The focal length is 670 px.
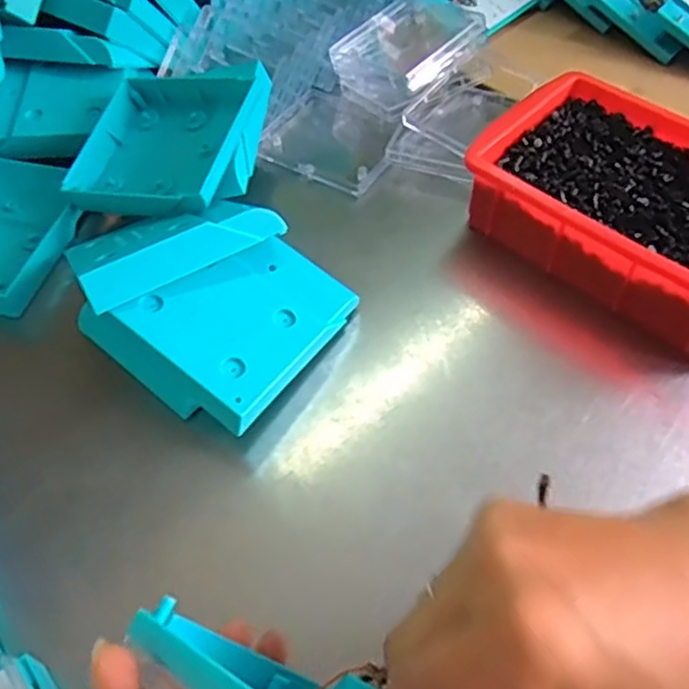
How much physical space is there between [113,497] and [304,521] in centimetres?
9.7

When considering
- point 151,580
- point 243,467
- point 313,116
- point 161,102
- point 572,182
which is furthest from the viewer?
point 313,116

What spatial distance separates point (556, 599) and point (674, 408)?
230mm

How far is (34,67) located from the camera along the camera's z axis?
495 millimetres

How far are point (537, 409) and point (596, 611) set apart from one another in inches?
7.66

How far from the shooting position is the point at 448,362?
394 mm

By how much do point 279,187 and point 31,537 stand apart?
0.942 feet

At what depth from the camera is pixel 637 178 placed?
43.0 centimetres

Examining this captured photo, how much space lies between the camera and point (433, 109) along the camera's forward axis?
0.521m

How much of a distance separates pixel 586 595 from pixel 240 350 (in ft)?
0.712

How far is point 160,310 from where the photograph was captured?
0.363 m

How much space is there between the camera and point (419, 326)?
41.1cm

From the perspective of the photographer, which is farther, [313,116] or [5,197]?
[313,116]

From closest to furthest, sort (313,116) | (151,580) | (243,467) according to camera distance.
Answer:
1. (151,580)
2. (243,467)
3. (313,116)

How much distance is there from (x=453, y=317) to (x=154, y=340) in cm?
17.8

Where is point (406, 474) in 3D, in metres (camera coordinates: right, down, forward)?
(0.033, 0.067, 0.358)

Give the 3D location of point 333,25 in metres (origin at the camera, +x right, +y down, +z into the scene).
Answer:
(-0.010, -0.273, 0.556)

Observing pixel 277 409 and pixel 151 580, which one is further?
pixel 277 409

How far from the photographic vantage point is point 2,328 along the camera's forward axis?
43.3 cm

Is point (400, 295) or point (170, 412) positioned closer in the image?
point (170, 412)

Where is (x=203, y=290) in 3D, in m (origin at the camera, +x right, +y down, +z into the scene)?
(-0.079, -0.031, 0.376)

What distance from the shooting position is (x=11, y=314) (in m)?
0.419

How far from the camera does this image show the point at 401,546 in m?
0.342
